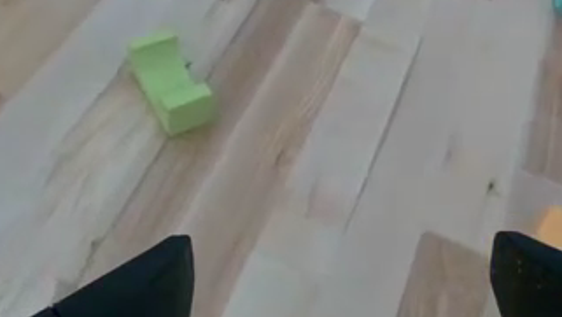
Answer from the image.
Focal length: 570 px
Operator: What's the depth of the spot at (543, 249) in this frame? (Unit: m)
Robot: 0.094 m
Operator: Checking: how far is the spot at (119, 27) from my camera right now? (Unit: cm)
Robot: 39.5 cm
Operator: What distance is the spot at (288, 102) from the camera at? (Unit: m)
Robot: 0.379 m
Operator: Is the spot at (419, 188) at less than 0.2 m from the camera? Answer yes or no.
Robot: no
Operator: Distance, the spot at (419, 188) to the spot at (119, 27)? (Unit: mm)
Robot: 231 mm
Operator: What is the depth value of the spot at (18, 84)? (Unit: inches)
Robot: 14.1 in
